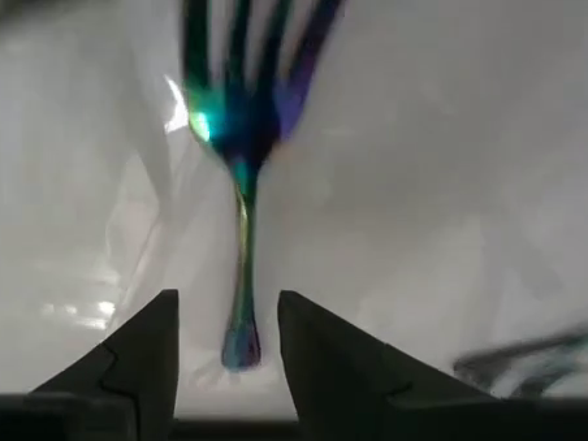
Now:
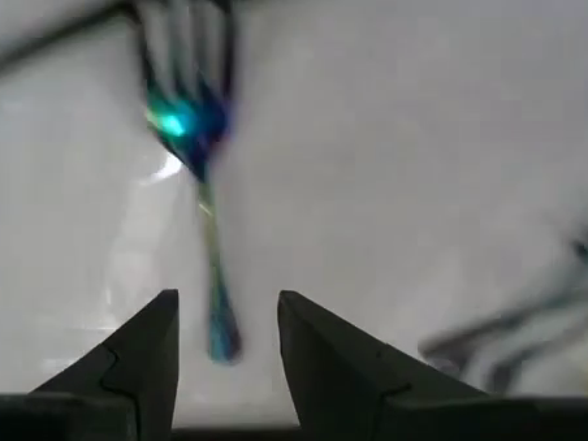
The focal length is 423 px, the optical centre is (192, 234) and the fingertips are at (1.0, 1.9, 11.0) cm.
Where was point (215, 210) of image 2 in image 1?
[255, 215]
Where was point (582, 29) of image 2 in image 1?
out of view
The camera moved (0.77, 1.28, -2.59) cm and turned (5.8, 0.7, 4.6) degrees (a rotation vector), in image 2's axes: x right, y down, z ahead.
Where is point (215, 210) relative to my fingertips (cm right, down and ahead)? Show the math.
Match in image 1: (255, 215)
Lens distortion: small
Without the rotation = (255, 215) rotated by (-5.8, -0.7, -4.6) degrees = (250, 253)
Parallax in y = 253 − 210 = 43 px
Pixels from centre = 253 − 234 = 19 px
Depth = (focal length × move down − pixels from centre × move ahead) ÷ parallax = (423 × 1.28 − 19 × (-2.59)) ÷ 43 = (541.44 − (-49.21)) ÷ 43 = 590.65 ÷ 43 = 13.7 cm
Right of the camera = (x − centre x) × depth ÷ focal length = (215 − 192) × 13.7 ÷ 423 = 0.7 cm
Down from the camera = (y − centre y) × depth ÷ focal length = (210 − 234) × 13.7 ÷ 423 = -0.8 cm
Offset = (right, down, depth) − fingertips = (0.7, -0.8, 13.7) − (1.0, 1.9, 11.0) = (-0.3, -2.7, 2.7) cm
Between the fingers? no
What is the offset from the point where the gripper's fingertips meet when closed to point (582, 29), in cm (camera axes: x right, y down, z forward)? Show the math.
Match in image 1: out of view, so can't triangulate
Depth ≈ 10.8 cm
Right of the camera = (x − centre x) × depth ÷ focal length = (582 − 192) × 10.8 ÷ 423 = 10.0 cm
Down from the camera = (y − centre y) × depth ÷ focal length = (29 − 234) × 10.8 ÷ 423 = -5.2 cm
Offset = (right, down, depth) − fingertips = (10.0, -5.2, 10.8) − (1.0, 1.9, 11.0) = (9.0, -7.1, -0.2) cm
Between the fingers? no
